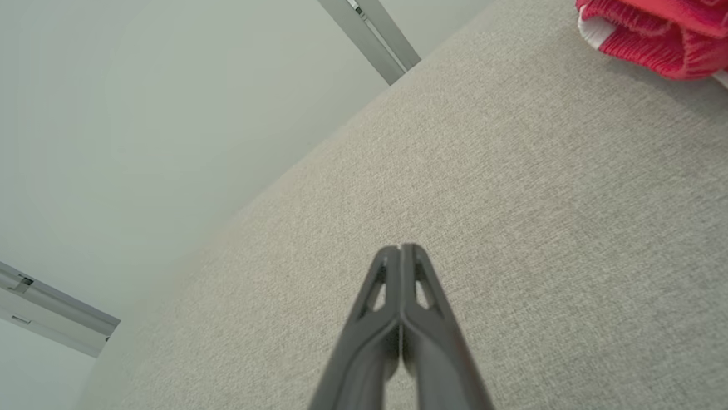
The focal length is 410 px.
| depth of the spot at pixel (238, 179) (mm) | 873 |
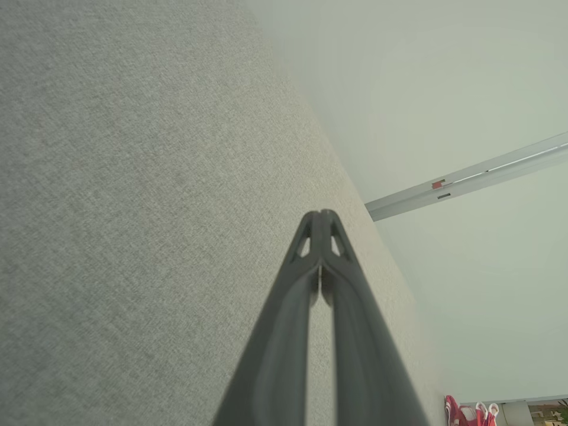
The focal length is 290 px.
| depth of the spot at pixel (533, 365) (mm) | 999 |
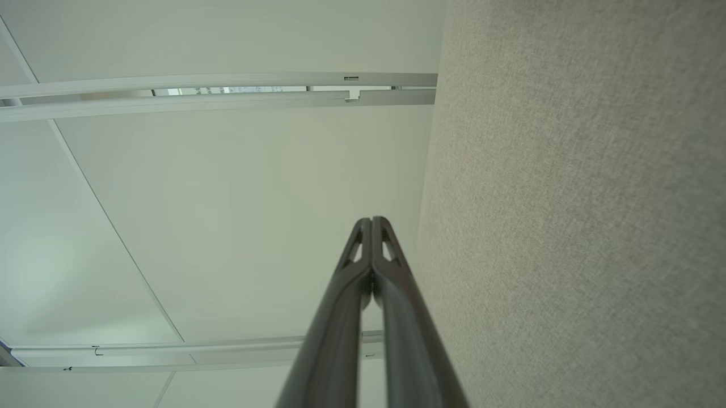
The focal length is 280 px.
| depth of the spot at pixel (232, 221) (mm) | 830 |
